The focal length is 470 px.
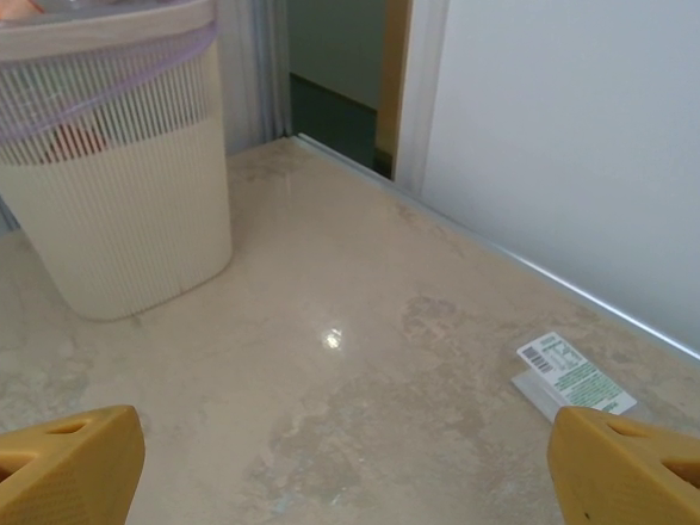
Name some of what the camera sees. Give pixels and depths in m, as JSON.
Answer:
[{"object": "bin", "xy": [118, 191], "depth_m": 0.419}]

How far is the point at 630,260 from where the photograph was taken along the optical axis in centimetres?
58.9

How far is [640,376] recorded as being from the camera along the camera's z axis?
47.5cm

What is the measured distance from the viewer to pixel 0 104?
1.099 ft

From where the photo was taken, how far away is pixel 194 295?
54.7cm

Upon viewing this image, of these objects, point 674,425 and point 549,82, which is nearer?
point 674,425

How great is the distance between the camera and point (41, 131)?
0.357m

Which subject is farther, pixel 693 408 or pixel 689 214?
pixel 689 214

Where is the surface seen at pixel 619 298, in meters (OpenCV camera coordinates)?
(0.354, 0.048, 0.619)

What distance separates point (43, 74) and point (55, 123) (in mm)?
38

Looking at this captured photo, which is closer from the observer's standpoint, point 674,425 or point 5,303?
point 674,425

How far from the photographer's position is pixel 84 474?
75mm

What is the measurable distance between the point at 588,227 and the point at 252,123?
59.9cm

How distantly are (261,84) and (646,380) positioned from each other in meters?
0.734

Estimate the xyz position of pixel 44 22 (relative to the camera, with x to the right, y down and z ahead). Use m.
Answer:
(-0.211, -0.166, 0.317)

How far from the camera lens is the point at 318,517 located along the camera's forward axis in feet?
1.187

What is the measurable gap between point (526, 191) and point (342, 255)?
279 mm

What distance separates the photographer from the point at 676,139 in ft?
1.633
